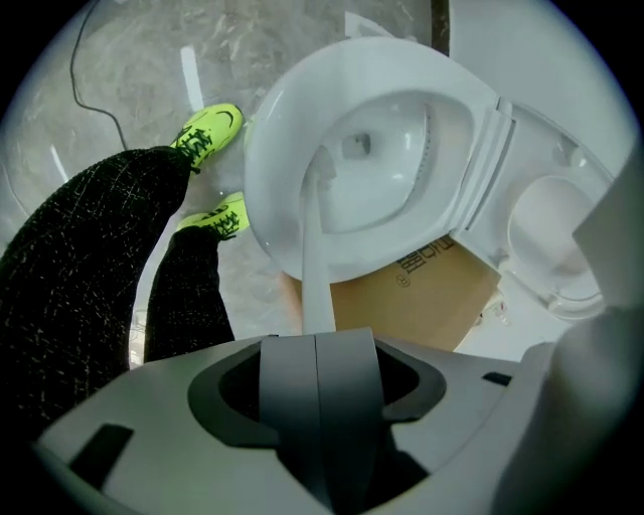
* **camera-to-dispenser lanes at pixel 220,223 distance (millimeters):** dispenser lanes not found
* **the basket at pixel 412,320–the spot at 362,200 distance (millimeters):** no basket in this image
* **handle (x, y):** 314,271
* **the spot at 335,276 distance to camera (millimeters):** 278
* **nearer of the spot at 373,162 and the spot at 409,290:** spot at 409,290
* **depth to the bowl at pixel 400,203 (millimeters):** 411
